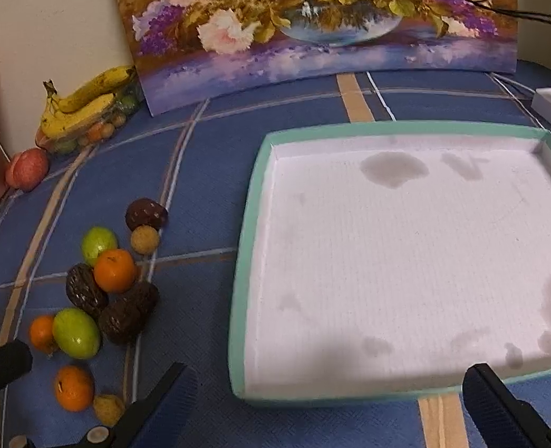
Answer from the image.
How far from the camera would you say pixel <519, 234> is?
20.1 centimetres
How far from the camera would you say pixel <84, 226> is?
34.0 centimetres
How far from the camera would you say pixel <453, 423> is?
13.6 centimetres
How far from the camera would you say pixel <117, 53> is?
48.1 centimetres
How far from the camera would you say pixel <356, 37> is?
39.5 centimetres
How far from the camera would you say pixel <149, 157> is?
39.0 centimetres
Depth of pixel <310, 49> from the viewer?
41.3 centimetres
